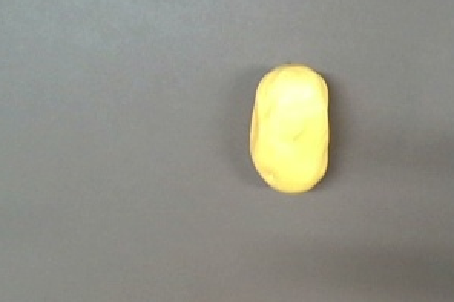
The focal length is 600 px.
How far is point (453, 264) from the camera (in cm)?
48.3
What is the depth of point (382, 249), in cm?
48.1
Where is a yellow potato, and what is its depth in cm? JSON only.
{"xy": [289, 131], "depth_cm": 40.5}
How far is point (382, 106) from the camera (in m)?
0.454
